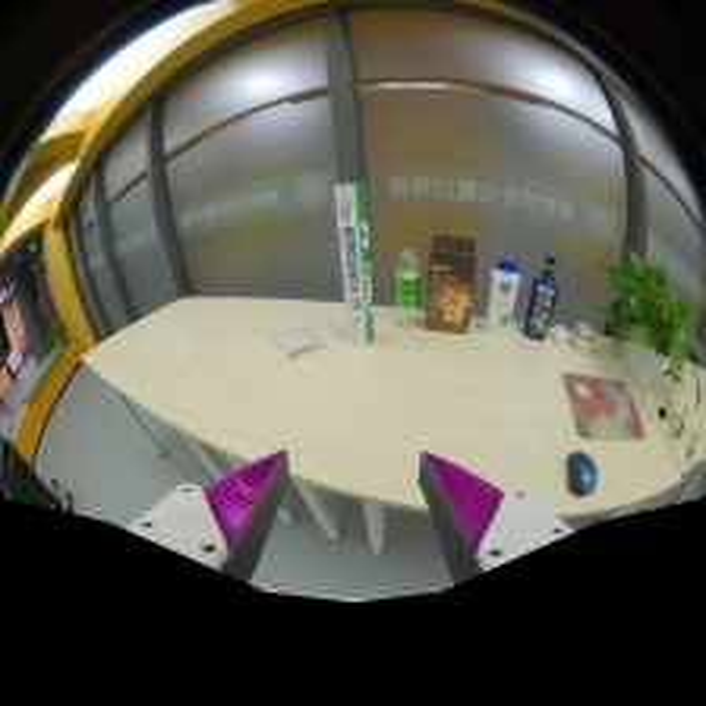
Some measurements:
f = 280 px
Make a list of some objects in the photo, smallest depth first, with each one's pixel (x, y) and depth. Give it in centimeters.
- tall white green box: [348, 196]; 48.5 cm
- small white jar: [584, 335]; 54.7 cm
- dark blue pump bottle: [543, 297]; 57.7 cm
- white bottle: [505, 285]; 59.5 cm
- brown box: [452, 266]; 60.2 cm
- white bottle: [408, 266]; 65.2 cm

